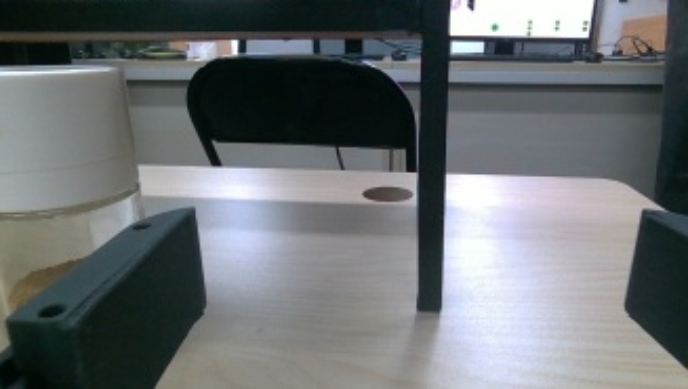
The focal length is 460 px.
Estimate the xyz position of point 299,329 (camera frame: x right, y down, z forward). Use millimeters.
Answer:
(-18, 56, 190)

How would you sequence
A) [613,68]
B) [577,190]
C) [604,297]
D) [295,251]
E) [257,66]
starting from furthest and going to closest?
[613,68] > [257,66] > [577,190] > [295,251] > [604,297]

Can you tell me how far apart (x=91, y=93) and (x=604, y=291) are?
0.231m

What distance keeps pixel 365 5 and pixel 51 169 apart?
117 mm

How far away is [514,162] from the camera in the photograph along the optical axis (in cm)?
149.5

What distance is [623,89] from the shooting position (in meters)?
1.372

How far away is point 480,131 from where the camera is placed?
1487 millimetres

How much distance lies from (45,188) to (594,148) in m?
1.580

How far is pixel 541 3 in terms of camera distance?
1.634m

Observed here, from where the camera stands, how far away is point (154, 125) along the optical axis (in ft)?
5.539

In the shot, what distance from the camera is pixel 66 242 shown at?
6.15 inches

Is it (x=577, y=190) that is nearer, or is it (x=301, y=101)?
(x=577, y=190)

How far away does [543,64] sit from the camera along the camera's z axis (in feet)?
4.709

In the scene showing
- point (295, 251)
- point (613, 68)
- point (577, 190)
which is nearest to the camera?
point (295, 251)

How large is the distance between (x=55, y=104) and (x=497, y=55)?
1.817 metres

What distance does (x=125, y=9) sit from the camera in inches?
7.06

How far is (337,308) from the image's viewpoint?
0.205m

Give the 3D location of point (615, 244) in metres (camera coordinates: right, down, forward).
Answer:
(0.165, 0.031, 0.268)

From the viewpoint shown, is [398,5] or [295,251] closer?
[398,5]

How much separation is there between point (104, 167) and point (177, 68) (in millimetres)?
1573

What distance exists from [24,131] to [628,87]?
5.249 ft

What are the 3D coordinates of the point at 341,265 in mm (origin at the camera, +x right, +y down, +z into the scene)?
(-1, 39, 248)

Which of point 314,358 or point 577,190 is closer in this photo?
point 314,358
